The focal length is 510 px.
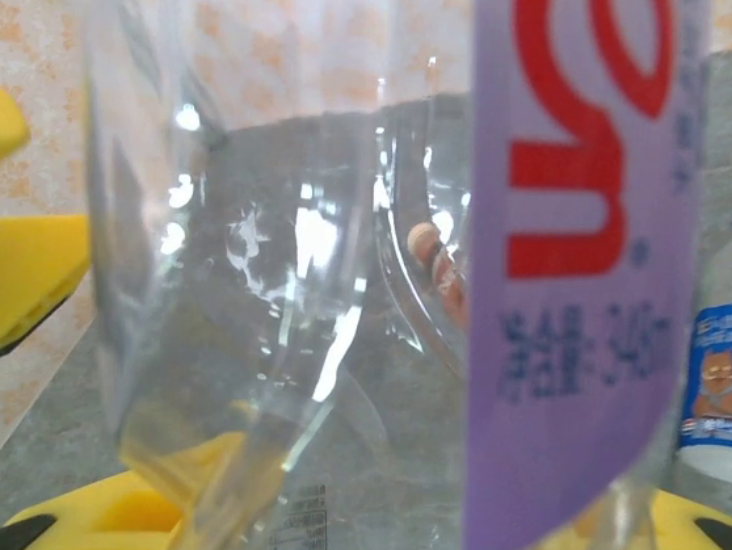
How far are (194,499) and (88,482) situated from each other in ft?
1.627

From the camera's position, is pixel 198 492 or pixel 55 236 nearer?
pixel 198 492

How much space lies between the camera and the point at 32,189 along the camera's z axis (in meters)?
0.654

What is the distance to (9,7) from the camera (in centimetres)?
62.0

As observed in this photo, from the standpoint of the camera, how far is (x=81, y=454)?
0.505 metres

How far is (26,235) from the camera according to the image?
215 millimetres

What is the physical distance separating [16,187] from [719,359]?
74.2cm

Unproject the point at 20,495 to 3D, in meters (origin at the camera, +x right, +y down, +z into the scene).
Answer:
(-0.341, 0.217, 0.508)

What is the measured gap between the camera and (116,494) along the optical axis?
7.0cm

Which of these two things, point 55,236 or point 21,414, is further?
point 21,414

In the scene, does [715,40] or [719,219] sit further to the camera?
[715,40]

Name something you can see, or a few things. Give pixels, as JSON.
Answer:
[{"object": "pale-labelled bottle", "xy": [584, 221]}, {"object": "clear red-lettered plastic bottle", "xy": [381, 286]}]

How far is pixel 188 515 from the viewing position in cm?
7.1

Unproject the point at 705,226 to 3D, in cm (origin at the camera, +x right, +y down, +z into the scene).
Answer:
(23.5, -3.4, 34.8)

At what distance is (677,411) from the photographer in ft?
0.830

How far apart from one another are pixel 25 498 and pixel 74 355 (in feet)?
0.559

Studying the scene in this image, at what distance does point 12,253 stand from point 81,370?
437 mm

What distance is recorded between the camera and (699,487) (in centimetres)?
22.7
